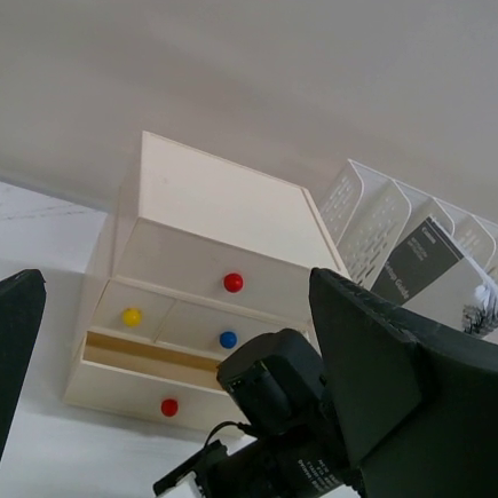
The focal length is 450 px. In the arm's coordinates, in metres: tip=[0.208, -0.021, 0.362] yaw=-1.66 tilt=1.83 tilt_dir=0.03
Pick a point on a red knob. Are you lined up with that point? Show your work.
Red knob: at (231, 281)
Spot straight below the gripper: below the image
Offset right in the image: about 0.117 m
Offset up in the image: about 0.212 m
Image right, in the arm's axes = (cos(yaw), sin(yaw)) = (cos(-1.66), sin(-1.66)) = (-0.089, -0.996)
Image up, in the arm's axes = (-sin(yaw), cos(yaw)) = (0.996, -0.089)
Move = offset right * image right + offset up * image up = 0.117 * (-0.089, -0.996) + 0.212 * (0.996, -0.089) = (0.201, -0.135) m
Target = tip + move = (0.208, -0.021) + (0.201, -0.135) = (0.409, -0.156) m
Distance to move = sqrt(0.201^2 + (-0.135)^2) = 0.242 m
Lined up (within 0.02 m)? 0.242 >= 0.02, so no
